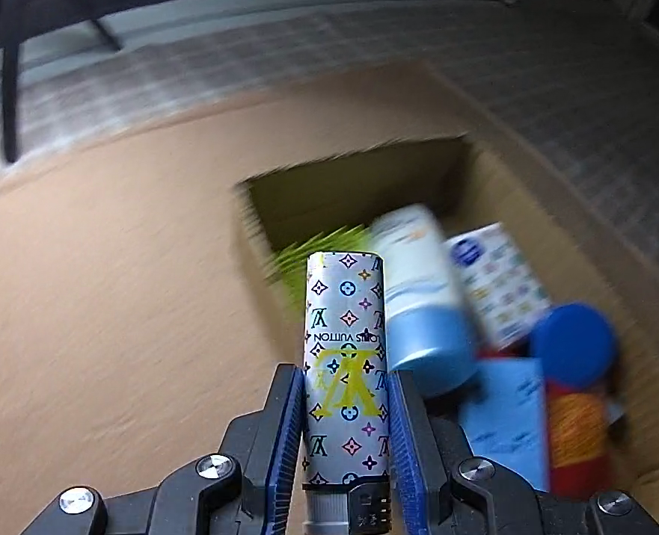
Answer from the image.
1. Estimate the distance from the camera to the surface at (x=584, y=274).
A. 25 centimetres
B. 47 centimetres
A
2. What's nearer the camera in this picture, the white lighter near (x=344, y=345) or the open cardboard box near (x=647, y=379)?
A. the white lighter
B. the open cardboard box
A
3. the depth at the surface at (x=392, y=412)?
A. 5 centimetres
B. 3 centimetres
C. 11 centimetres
C
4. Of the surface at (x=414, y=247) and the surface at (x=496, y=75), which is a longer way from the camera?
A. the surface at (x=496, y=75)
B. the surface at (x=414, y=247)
A
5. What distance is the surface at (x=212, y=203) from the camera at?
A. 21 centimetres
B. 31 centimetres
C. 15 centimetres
B
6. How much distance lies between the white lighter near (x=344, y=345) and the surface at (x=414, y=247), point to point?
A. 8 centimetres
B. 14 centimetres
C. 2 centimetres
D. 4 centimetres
B
